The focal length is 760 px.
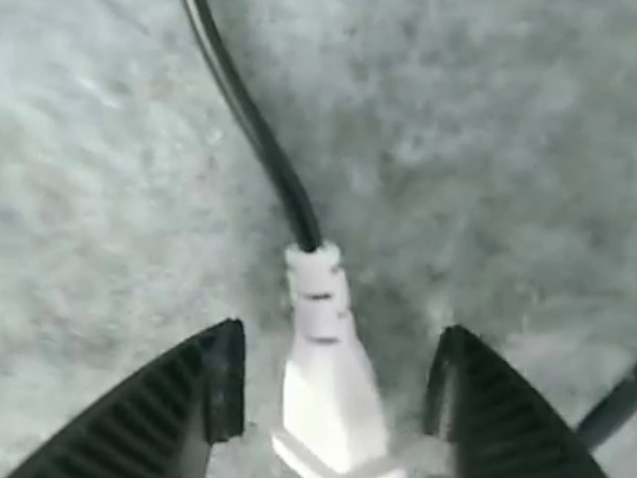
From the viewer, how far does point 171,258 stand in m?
0.131

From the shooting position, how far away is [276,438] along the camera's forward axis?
0.451 feet

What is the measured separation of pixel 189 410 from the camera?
10.6cm

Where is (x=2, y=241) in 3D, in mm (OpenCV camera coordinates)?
(-55, 0, 130)

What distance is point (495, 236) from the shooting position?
129mm

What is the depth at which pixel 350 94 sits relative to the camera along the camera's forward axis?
0.117 metres

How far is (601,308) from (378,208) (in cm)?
4.4

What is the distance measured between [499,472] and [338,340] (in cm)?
3.9

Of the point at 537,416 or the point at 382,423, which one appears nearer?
the point at 537,416

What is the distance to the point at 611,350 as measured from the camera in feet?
0.459

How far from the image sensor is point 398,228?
128 mm

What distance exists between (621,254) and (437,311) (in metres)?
0.032

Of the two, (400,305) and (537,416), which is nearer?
(537,416)

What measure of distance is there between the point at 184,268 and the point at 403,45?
0.173ft

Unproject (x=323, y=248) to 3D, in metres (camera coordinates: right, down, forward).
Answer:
(0.001, 0.002, 0.126)

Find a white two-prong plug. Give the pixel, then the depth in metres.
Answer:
[335, 430], 0.129 metres

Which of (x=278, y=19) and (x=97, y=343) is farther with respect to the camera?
(x=97, y=343)

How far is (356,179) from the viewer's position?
0.124m

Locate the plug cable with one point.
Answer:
(234, 77)
